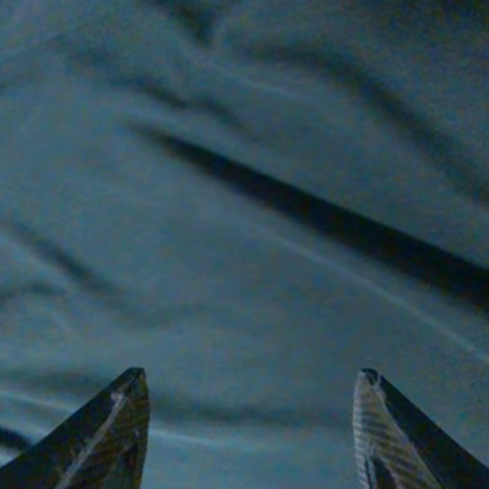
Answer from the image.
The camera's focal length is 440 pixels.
### In gripper-forward terms, how far away is the dark garment at (x=251, y=197) from the tips (cm)? Return JSON.
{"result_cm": 14.7}

